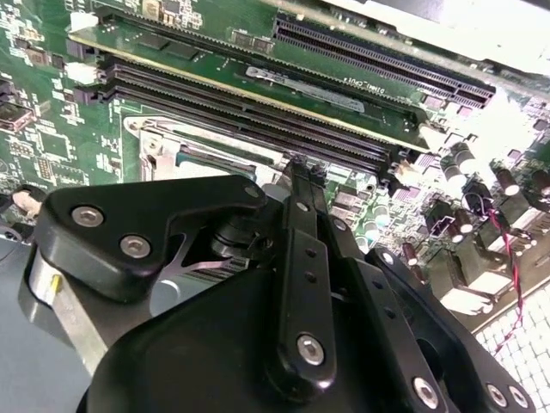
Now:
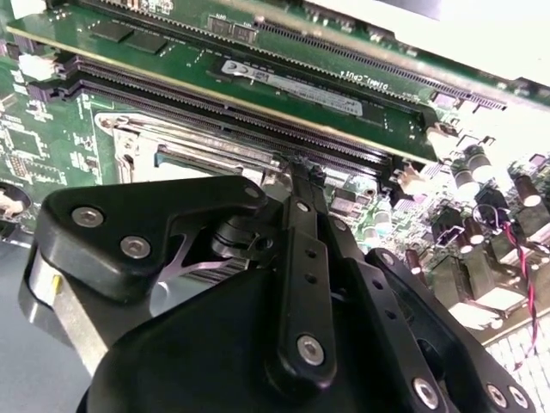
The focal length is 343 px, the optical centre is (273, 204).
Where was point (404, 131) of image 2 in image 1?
[399, 125]
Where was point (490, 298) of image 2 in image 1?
[480, 283]
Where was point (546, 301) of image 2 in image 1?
[530, 281]
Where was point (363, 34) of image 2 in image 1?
[373, 29]
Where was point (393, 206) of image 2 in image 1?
[391, 196]
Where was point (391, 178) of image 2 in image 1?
[389, 170]
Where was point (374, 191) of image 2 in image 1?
[373, 186]
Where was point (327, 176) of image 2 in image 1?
[331, 174]
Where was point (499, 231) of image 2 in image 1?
[485, 217]
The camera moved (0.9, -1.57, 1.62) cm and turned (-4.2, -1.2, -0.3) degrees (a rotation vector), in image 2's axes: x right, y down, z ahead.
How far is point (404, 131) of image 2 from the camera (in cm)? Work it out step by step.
Match in image 1: (399, 125)
Lens distortion: small
Corrected for the turn = (399, 125) rotated by (4.2, 1.2, 0.3) degrees = (410, 98)
Parallax in y = 98 - 131 = -33 px
Pixels from centre = 98 - 204 = -106 px
Depth = (focal length * move down - pixels from centre * move ahead) / parallax = (343 * (-1.57) - (-106) * 1.62) / (-33) = (-538.51 - (-171.72)) / (-33) = -366.79 / (-33) = 11.1 cm
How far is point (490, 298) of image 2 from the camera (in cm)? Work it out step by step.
Match in image 1: (480, 283)
Lens distortion: small
Corrected for the turn = (480, 283) rotated by (4.2, 1.2, 0.3) degrees = (487, 259)
Parallax in y = 259 - 298 = -39 px
Pixels from centre = 259 - 204 = 55 px
Depth = (focal length * move down - pixels from centre * move ahead) / parallax = (343 * (-1.57) - 55 * 1.62) / (-39) = (-538.51 - 89.1) / (-39) = -627.61 / (-39) = 16.1 cm
